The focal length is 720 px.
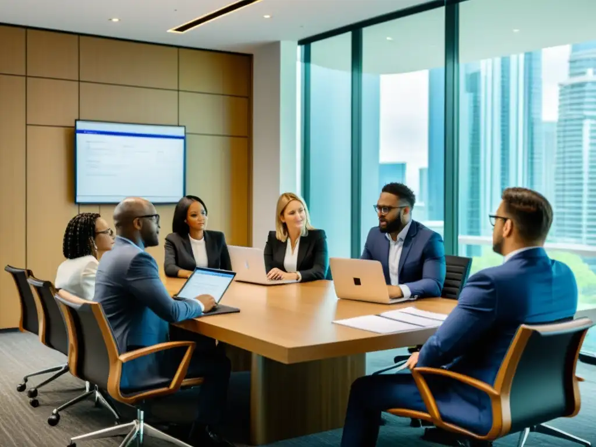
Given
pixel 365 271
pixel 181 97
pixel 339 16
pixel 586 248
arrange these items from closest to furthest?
1. pixel 365 271
2. pixel 586 248
3. pixel 339 16
4. pixel 181 97

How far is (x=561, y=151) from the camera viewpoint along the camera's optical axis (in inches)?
242

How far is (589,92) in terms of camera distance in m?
6.01

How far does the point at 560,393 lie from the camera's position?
3078 millimetres

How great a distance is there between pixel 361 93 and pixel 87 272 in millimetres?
4412

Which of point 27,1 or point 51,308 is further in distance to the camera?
point 27,1

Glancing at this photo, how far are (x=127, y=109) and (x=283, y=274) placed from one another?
4.03m

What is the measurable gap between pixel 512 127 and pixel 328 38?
2.93 m

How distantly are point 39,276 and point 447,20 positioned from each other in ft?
16.9

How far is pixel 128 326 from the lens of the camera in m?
3.72

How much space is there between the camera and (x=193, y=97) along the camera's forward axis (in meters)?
9.06

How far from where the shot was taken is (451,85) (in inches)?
273

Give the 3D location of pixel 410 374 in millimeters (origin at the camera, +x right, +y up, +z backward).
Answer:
(514, -689, -3291)

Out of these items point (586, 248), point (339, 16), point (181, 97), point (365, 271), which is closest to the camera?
point (365, 271)

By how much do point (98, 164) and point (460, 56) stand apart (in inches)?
165

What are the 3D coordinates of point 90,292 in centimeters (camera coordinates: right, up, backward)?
(-135, -45, -470)

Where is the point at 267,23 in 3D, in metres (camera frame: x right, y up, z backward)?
(-0.33, 2.15, -7.77)

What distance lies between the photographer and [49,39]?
26.3 ft

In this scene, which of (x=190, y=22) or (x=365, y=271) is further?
(x=190, y=22)

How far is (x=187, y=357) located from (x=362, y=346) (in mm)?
934

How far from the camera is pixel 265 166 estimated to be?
29.8ft

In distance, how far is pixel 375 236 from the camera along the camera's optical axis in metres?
5.07

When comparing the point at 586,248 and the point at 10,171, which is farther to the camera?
the point at 10,171
